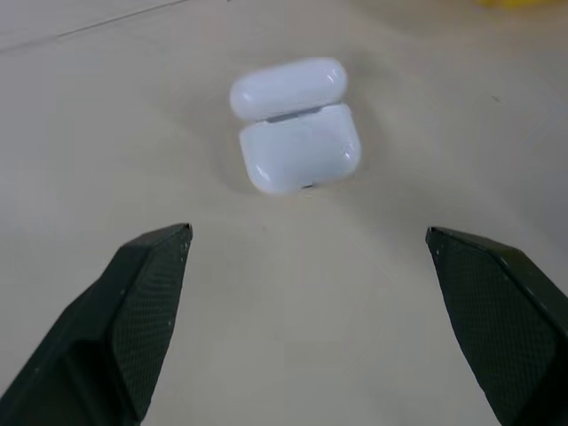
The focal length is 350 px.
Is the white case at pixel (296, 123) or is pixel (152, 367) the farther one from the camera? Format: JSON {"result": "white case at pixel (296, 123)"}
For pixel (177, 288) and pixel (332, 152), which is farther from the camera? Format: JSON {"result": "pixel (332, 152)"}
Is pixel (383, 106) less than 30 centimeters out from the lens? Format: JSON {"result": true}
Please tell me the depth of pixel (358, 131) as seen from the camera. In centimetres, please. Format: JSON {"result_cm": 16.8}
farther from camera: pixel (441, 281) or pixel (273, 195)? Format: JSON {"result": "pixel (273, 195)"}
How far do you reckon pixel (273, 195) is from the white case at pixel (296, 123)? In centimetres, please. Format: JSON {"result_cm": 3.8}
